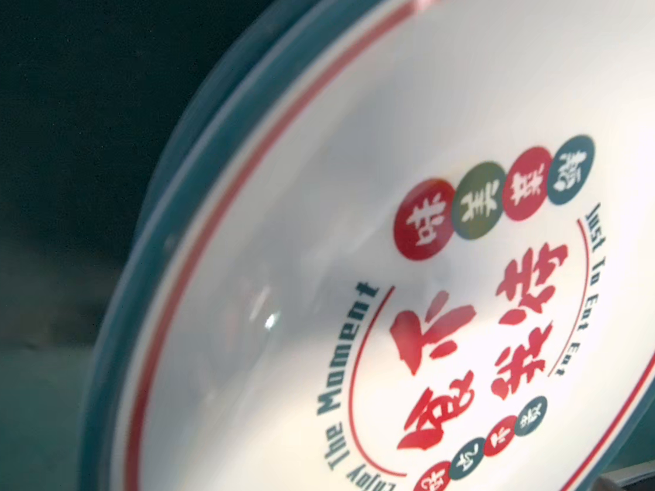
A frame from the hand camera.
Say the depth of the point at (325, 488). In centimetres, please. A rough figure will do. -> 14 centimetres
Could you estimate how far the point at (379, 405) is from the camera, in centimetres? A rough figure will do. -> 14 centimetres
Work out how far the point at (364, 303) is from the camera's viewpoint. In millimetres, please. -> 121 millimetres
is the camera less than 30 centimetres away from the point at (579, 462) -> yes
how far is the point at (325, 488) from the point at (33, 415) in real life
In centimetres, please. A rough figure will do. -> 9 centimetres
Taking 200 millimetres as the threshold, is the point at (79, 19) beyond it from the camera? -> no
